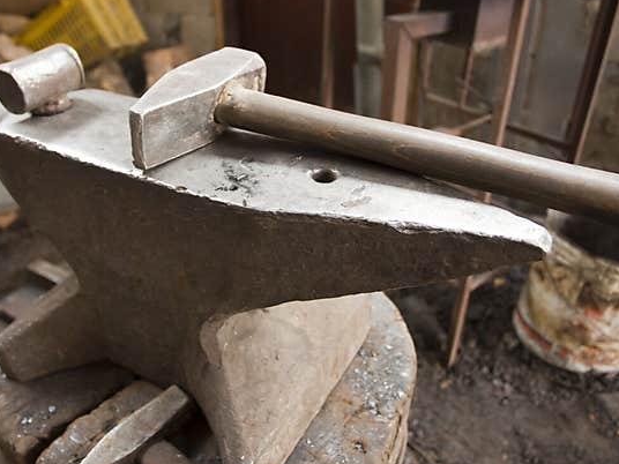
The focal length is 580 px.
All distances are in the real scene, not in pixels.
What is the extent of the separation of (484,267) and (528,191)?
5.7 inches

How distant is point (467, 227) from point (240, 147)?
1.56 feet

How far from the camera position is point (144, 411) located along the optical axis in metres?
1.23

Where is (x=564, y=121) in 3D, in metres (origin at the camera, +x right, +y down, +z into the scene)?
(1.52, -0.66, 3.54)

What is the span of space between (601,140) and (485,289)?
1.19 metres

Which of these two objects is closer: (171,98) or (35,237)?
(171,98)

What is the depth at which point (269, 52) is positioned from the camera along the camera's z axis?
14.8ft

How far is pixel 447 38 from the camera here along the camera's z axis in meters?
2.40

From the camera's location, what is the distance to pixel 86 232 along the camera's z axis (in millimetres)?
1196

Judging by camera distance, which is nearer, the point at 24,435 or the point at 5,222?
the point at 24,435

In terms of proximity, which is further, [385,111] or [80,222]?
[385,111]

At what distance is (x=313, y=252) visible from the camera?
96 centimetres

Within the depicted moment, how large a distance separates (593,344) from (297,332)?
1.78 metres

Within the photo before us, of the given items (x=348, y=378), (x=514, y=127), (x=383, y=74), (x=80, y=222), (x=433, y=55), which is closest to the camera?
(x=80, y=222)

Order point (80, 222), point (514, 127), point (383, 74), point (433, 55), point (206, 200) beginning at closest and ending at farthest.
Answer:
point (206, 200) → point (80, 222) → point (383, 74) → point (514, 127) → point (433, 55)

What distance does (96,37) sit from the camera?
152 inches

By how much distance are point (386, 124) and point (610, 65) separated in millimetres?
2897

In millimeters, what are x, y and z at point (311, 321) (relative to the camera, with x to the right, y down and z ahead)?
(2, 208, 1342)

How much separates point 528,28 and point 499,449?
92.4 inches

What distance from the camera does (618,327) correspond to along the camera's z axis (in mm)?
2482

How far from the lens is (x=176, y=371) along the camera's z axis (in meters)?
1.31

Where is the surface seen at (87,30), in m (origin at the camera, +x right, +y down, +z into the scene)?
(-1.52, -1.38, 3.85)

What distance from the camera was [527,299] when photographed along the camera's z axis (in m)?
2.73
